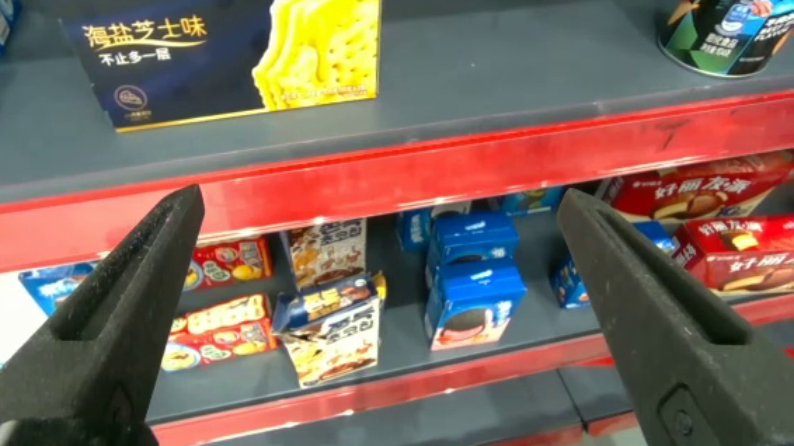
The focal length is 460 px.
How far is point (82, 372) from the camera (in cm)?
7.1
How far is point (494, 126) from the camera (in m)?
0.28
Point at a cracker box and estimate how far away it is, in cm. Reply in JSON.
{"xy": [209, 45], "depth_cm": 24.4}
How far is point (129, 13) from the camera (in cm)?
22.4
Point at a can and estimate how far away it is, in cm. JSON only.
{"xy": [727, 32], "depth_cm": 28.3}
